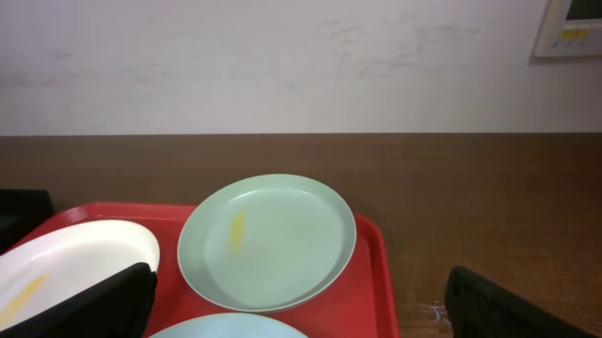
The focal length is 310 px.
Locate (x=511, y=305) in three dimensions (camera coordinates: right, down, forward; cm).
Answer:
(4.8, 3.1, 6.7)

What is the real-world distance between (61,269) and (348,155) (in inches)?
16.72

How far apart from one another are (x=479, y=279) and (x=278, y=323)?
193mm

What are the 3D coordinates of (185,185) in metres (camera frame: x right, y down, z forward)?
(-0.175, 0.027, 0.475)

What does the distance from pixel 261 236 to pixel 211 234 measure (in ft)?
0.192

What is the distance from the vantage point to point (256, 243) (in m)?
0.340

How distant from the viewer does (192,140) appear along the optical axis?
2.075 feet

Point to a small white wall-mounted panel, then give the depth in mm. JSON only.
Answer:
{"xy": [572, 27], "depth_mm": 478}

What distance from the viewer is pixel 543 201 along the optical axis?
39.7 centimetres

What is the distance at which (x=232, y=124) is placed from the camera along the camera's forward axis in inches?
25.36

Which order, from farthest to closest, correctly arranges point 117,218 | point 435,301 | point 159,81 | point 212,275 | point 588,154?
point 159,81
point 588,154
point 117,218
point 212,275
point 435,301

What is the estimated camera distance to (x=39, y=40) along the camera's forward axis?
59.7 centimetres

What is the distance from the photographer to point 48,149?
0.622 meters

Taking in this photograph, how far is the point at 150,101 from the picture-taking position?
2.091 feet

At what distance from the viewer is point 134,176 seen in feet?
1.662

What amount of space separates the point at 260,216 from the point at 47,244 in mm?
242

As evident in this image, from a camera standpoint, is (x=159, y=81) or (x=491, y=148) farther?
(x=159, y=81)

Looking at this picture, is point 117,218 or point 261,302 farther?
point 117,218
